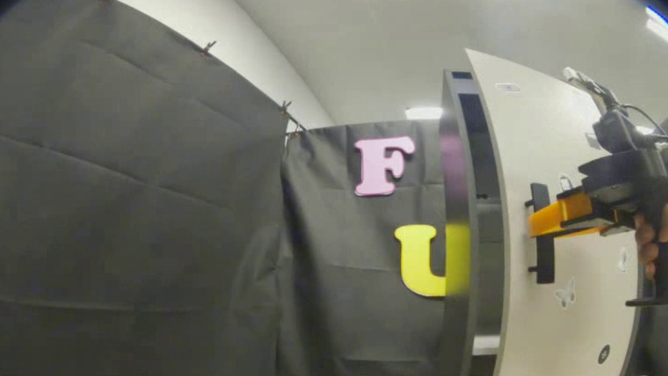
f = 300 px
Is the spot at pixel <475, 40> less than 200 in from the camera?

Yes

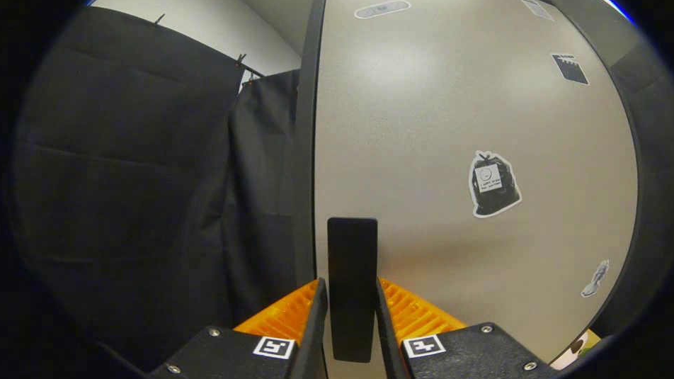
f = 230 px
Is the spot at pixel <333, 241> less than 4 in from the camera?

No

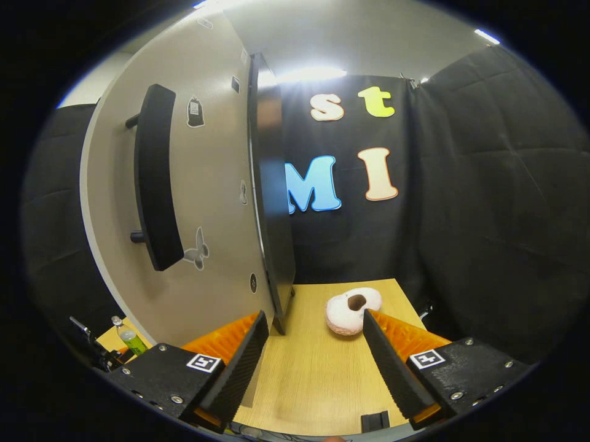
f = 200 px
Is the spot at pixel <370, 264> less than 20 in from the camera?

No

